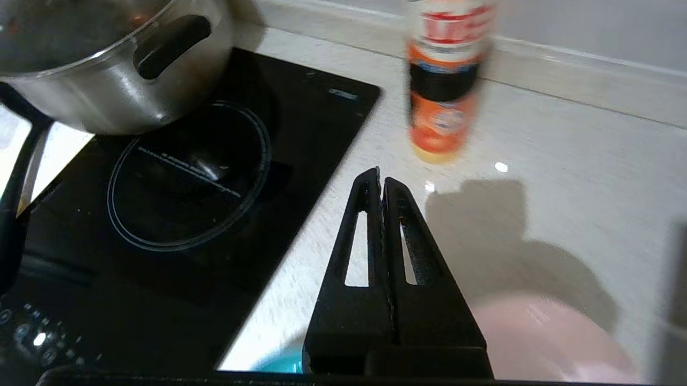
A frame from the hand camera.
Prompt: What depth would a depth sensor at the camera report for the black cooktop at [177, 214]? Give it in mm.
Response: The depth is 353 millimetres.

Prompt: Tell me the distance between the steel pot at [107, 64] and the surface at [41, 274]. Give it in mm.
Response: Roughly 217 millimetres.

Prompt: what depth is the pink bowl at [536, 338] at
Give it in mm.
Response: 250 millimetres from the camera.

Prompt: Which is farther out, the steel pot at [107, 64] or the surface at [176, 114]?
Response: I'd go with the surface at [176, 114].

